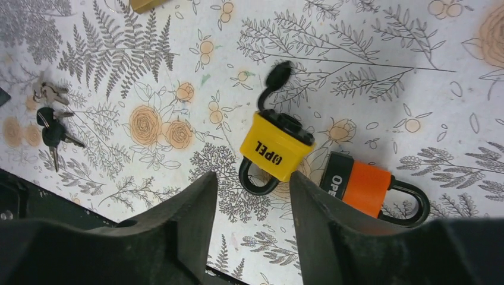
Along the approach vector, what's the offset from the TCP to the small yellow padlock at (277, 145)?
0.034 metres ahead.
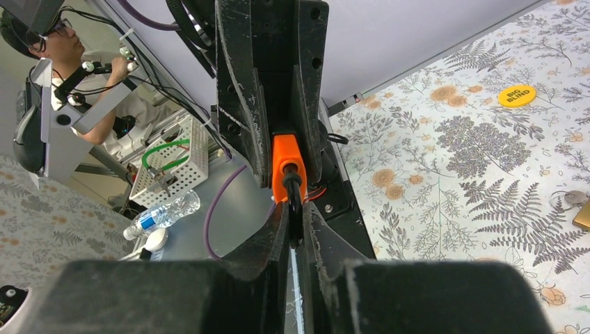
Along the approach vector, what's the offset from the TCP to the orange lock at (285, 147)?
0.040 metres ahead.
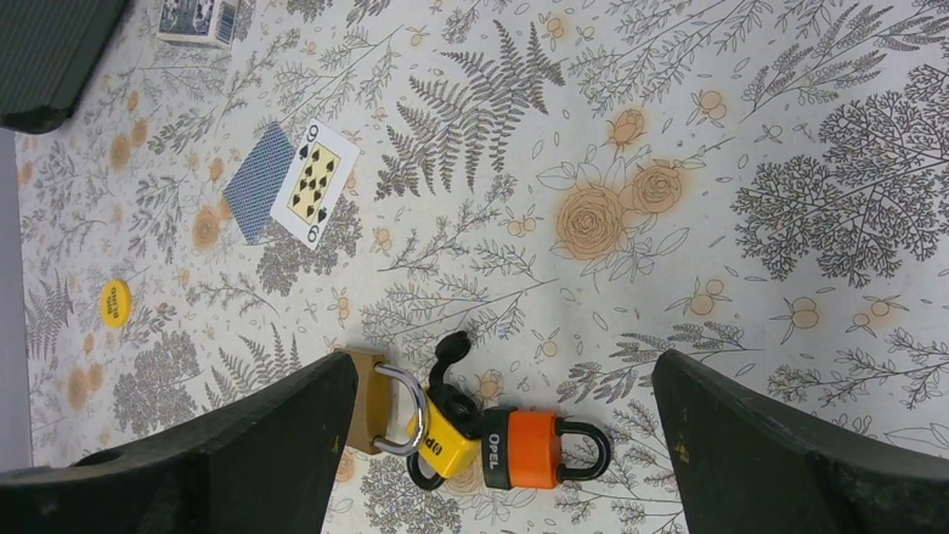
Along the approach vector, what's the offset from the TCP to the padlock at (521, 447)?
0.043 metres ahead.
